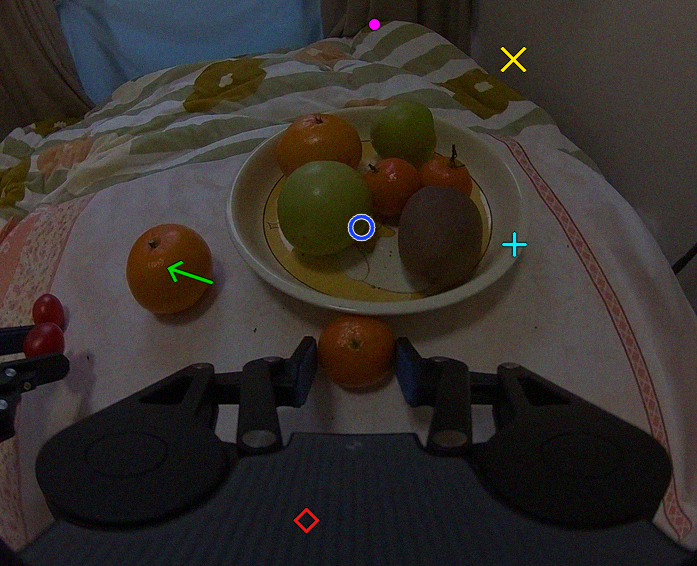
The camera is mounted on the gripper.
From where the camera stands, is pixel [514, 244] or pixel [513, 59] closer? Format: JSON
{"estimate": "pixel [514, 244]"}

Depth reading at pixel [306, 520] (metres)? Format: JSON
{"estimate_m": 0.037}

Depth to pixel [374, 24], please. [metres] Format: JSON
{"estimate_m": 0.889}

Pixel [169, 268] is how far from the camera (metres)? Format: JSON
{"estimate_m": 0.161}

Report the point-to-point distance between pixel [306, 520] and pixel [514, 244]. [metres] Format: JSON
{"estimate_m": 0.168}

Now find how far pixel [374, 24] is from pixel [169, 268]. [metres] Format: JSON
{"estimate_m": 1.124}

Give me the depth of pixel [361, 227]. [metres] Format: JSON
{"estimate_m": 0.181}

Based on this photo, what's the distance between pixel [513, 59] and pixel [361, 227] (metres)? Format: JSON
{"estimate_m": 1.152}

